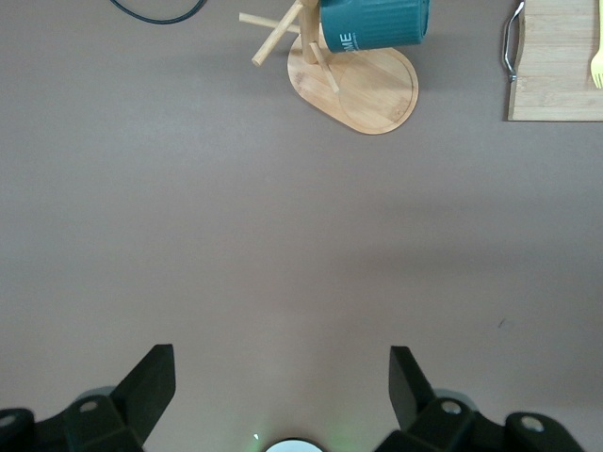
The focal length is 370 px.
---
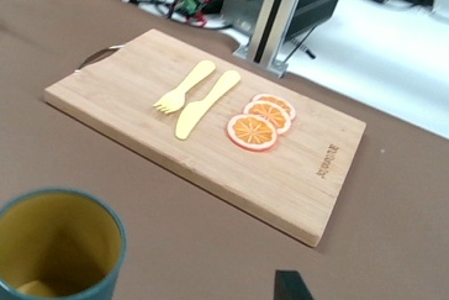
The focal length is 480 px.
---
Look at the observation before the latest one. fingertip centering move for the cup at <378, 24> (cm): right 8.3, up 24.8
